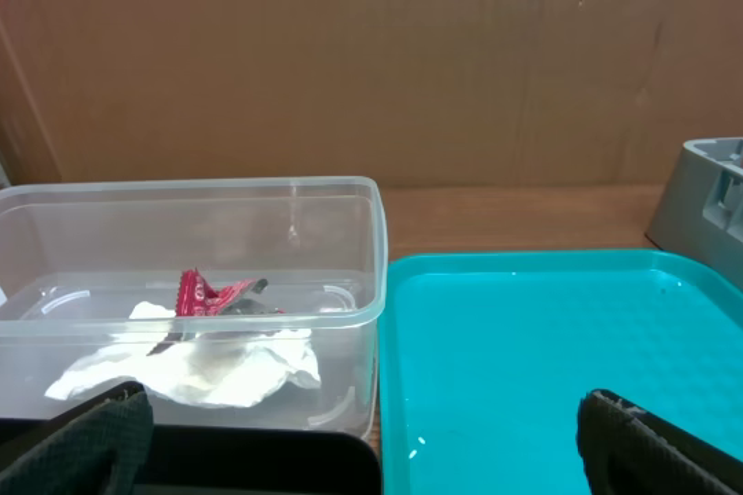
<question>The white napkin at [205, 373]: how far in front of the fingers, along the direction the hand points? Roughly is fine. Spell it out.</question>
<answer>one hundred forty-one millimetres</answer>
<question>I need the distance from the fingertips to the teal tray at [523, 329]. Roughly is fine. Spell it out.</question>
<answer>two hundred ninety-three millimetres</answer>
<question>Where does the white napkin at [205, 373] sit laterally compared with the fingertips? Roughly is fine. Spell it out.</question>
<answer>ninety-nine millimetres left</answer>
